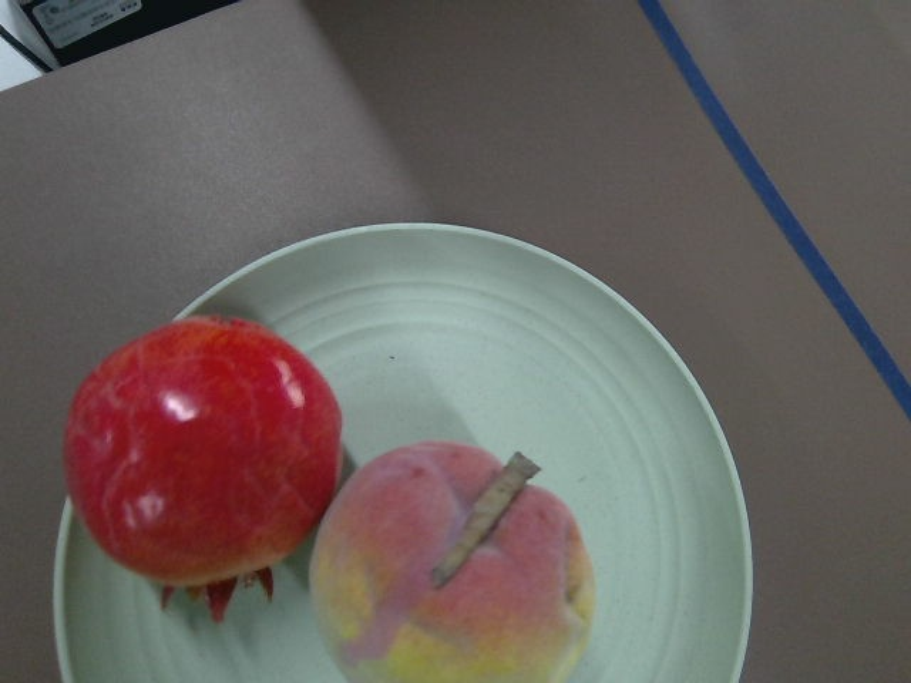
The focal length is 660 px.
* **range to the pomegranate (inches):** 7
* **breadth of the pomegranate (inches):** 3
* **depth of the green plate (inches):** 10
